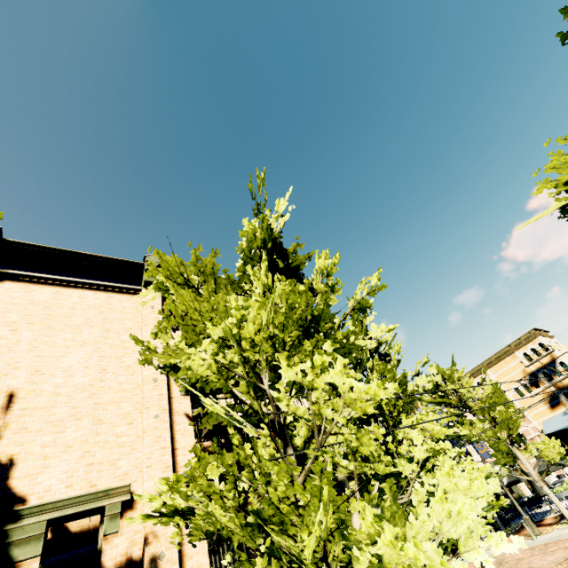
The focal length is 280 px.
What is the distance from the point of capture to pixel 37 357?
7.82m

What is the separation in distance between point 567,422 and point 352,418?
37602mm

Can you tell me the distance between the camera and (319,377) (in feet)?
12.2

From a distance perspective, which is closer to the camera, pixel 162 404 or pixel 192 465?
pixel 192 465

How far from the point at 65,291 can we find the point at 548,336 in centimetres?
4708

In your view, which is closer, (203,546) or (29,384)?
(203,546)

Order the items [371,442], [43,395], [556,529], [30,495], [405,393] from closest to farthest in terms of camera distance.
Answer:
[371,442] → [30,495] → [43,395] → [405,393] → [556,529]

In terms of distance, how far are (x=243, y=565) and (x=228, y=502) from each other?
1078 mm

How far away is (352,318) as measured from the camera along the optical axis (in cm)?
688

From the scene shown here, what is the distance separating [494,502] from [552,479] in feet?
109

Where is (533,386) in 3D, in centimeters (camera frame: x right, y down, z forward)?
(2864, 1175, 3256)

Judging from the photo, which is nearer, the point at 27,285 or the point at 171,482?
the point at 171,482

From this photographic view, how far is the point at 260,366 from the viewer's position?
14.6 ft

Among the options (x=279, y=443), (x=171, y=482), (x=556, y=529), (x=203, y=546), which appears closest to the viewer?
(x=171, y=482)

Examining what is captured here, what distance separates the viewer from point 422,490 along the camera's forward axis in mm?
4297

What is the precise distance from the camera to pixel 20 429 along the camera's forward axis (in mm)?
6594

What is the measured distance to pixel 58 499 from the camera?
5.91 meters

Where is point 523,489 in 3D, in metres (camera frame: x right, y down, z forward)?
(20.67, 17.76, 24.55)

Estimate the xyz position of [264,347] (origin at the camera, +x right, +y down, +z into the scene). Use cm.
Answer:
(-29, 95, 425)

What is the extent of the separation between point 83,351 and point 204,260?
537 centimetres

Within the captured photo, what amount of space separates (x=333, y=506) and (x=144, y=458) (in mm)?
5986

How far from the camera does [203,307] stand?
19.7 feet

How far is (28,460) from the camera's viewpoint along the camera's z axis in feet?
20.6
